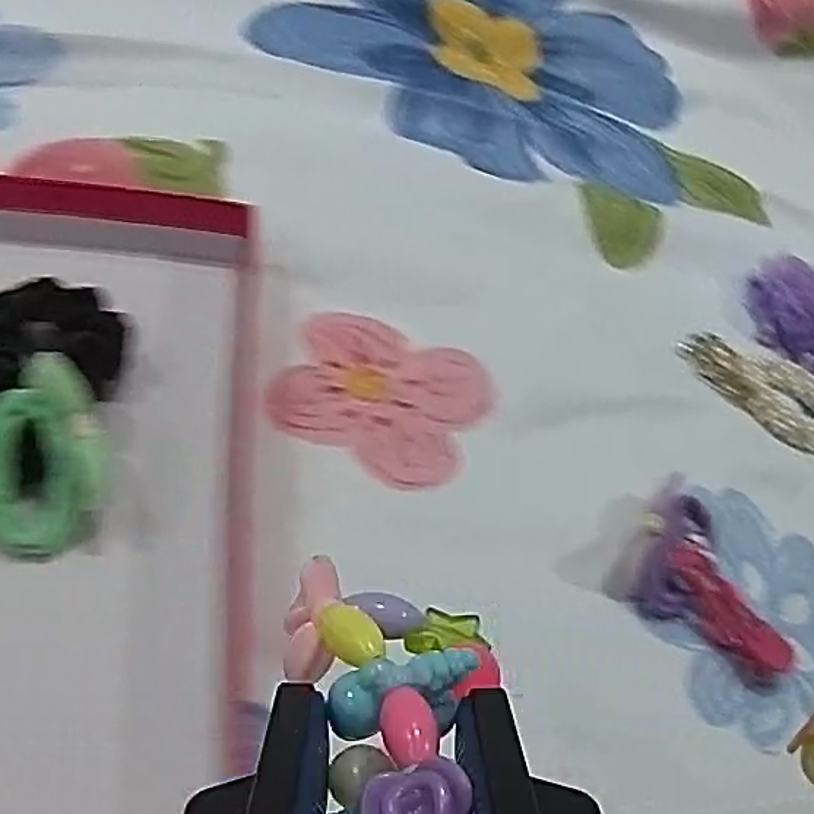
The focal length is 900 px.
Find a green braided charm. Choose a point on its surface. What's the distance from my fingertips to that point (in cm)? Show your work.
Where the fingertips would meet: at (386, 722), depth: about 13.1 cm
Green braided charm: at (51, 399), depth: about 23.8 cm
Ahead = object depth - fingertip depth = 23.8 - 13.1 = 10.7 cm
Right of the fingertips: about -9.3 cm
Down from the fingertips: about -5.9 cm
Total distance = sqrt(ahead^2 + right^2 + down^2) = sqrt(10.7^2 + (-9.3)^2 + (-5.9)^2) = 15.4 cm
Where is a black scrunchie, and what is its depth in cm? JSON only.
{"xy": [35, 319], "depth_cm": 27.9}
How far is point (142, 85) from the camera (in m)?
0.380
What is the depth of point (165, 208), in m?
0.324
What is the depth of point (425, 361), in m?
0.332
